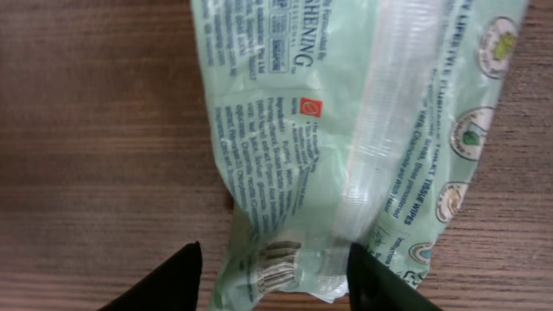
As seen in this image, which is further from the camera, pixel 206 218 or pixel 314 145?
pixel 206 218

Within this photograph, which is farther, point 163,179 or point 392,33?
point 163,179

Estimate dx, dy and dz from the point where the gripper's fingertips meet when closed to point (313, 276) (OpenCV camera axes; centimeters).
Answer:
(1.5, 1.2, 1.3)

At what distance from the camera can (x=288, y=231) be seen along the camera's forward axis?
0.102m

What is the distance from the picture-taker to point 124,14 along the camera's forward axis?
0.093 meters

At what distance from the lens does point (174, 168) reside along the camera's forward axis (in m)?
0.109

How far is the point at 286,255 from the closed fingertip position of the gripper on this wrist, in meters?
0.011

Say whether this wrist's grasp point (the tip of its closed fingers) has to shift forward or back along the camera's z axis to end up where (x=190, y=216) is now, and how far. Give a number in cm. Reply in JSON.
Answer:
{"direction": "forward", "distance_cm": 2.1}

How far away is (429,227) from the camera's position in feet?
0.318

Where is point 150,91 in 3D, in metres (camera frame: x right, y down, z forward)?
(-0.044, -0.023, 0.100)

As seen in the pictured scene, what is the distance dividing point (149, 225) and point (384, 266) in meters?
0.093

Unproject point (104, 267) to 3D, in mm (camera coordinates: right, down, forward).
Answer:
(-78, 52, 127)

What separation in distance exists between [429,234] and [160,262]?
0.361ft

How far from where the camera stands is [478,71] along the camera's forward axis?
0.086 meters

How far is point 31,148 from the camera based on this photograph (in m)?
0.111

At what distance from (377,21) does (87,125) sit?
0.355ft

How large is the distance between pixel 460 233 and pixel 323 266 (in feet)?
0.183

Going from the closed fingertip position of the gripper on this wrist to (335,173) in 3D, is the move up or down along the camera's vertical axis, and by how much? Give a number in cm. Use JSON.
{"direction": "up", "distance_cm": 2.9}

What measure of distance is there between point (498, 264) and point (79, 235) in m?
0.177

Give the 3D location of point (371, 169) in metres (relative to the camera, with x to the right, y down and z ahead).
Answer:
(0.033, 0.005, 0.095)

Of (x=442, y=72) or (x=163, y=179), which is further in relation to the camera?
(x=163, y=179)

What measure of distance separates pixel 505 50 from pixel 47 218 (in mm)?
184

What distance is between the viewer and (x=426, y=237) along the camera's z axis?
0.098 meters

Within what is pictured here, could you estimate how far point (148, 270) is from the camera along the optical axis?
0.415ft

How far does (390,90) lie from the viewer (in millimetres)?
88
